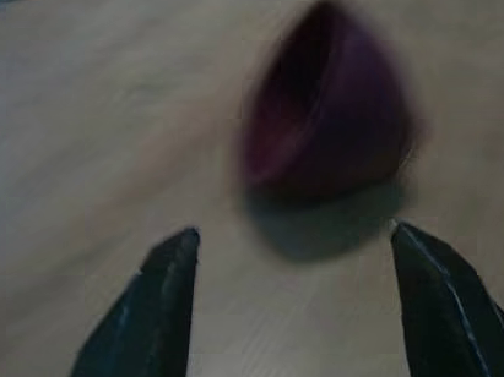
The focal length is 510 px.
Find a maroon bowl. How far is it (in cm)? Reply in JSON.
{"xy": [330, 131], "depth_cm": 19.1}
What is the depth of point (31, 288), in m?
0.20
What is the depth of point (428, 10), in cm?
35.2
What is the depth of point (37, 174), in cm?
24.5
